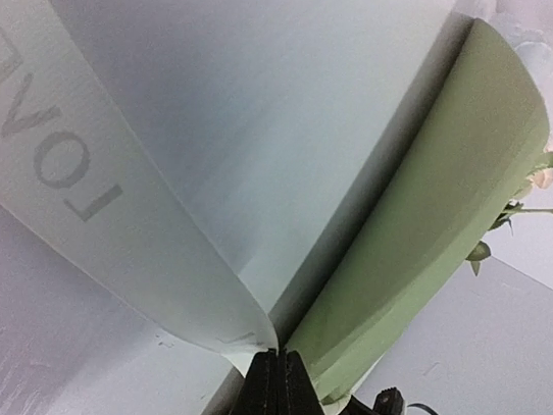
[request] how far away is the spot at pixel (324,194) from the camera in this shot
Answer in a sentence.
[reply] The picture puts the spot at pixel (324,194) at a depth of 132 millimetres.
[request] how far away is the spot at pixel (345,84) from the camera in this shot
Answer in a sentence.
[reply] The picture puts the spot at pixel (345,84) at a depth of 109 millimetres.
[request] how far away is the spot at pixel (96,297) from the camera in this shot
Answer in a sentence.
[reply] The picture puts the spot at pixel (96,297) at a depth of 72 millimetres.
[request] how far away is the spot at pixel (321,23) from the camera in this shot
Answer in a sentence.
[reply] The picture puts the spot at pixel (321,23) at a depth of 87 millimetres.
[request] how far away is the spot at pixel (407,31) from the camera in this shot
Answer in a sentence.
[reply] The picture puts the spot at pixel (407,31) at a depth of 127 millimetres.
